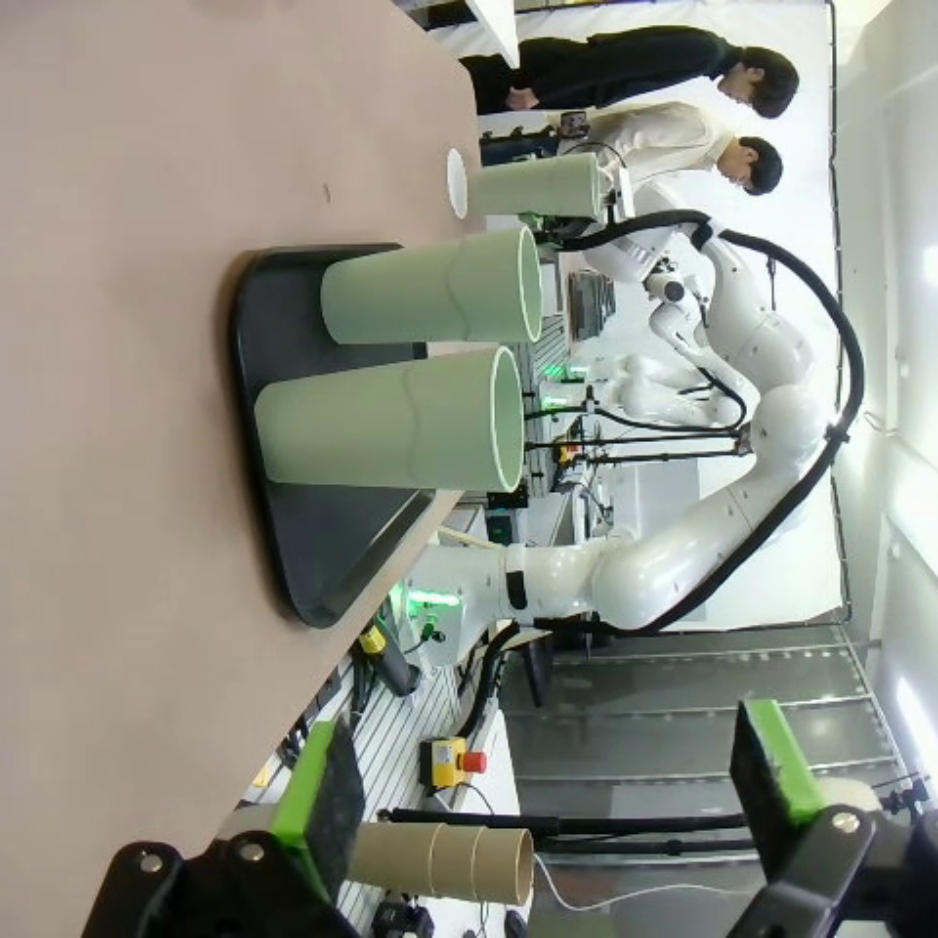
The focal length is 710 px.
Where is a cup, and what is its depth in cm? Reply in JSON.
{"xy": [436, 421], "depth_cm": 37.8}
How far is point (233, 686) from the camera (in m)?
0.375
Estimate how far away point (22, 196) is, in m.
0.218
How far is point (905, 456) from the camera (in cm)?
376.9
